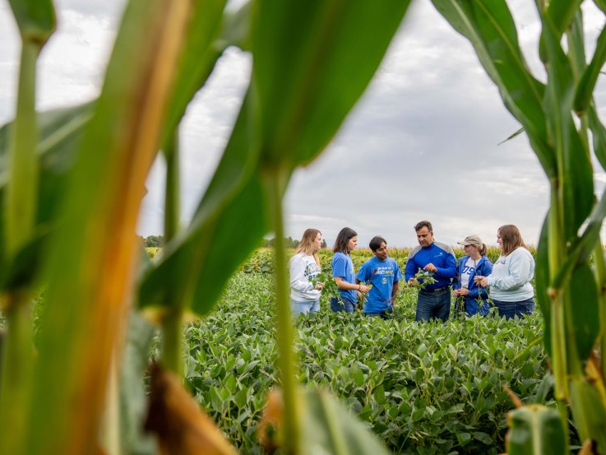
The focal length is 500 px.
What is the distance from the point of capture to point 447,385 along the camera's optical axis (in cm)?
236

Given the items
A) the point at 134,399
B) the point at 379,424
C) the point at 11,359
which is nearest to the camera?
the point at 11,359

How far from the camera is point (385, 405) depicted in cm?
200

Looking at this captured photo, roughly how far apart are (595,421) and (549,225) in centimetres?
31

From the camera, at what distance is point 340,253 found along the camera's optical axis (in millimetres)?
5721

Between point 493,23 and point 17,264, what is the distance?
2.64 feet

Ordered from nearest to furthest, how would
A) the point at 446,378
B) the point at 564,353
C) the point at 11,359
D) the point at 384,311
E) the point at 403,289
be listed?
the point at 11,359 → the point at 564,353 → the point at 446,378 → the point at 384,311 → the point at 403,289

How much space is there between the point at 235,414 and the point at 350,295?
391cm

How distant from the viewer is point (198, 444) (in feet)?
0.84

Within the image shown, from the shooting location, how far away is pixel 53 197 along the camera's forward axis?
0.41 metres

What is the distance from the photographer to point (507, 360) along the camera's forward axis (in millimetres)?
2689

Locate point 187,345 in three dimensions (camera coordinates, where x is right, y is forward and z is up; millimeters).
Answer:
(-727, 3128, -737)

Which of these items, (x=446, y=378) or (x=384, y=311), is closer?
(x=446, y=378)

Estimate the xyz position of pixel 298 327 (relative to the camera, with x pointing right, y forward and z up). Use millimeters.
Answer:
(-41, 4102, -812)

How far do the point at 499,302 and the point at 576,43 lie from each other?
496 cm

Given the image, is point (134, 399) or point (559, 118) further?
point (559, 118)

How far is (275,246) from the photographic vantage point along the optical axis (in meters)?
0.28

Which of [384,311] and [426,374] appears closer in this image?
[426,374]

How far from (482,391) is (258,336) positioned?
1715mm

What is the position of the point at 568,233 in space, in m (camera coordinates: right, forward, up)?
(0.42, 0.80, -0.01)

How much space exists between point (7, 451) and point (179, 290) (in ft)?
0.47

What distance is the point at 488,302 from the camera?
6130 millimetres

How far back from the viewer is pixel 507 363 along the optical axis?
8.77ft
